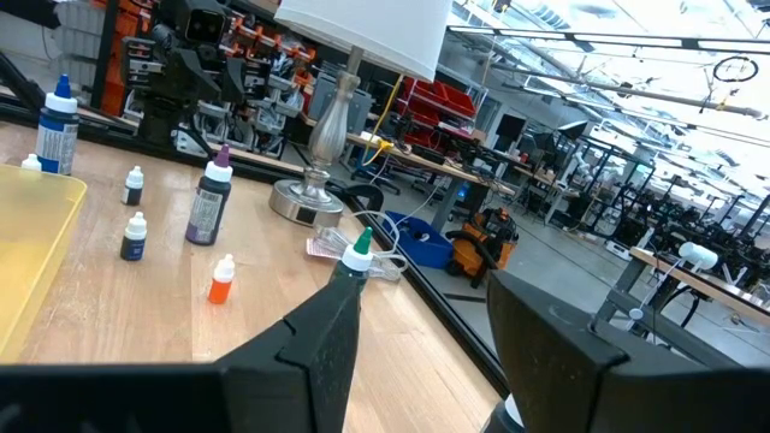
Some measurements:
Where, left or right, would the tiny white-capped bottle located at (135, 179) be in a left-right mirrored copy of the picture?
Right.
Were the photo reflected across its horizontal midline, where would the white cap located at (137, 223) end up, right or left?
Left.
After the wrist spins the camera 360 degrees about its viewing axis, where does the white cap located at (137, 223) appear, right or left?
Left.
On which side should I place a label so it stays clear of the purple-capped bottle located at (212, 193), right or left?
Right.
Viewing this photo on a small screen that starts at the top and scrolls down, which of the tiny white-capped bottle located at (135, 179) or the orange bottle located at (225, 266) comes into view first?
The tiny white-capped bottle.
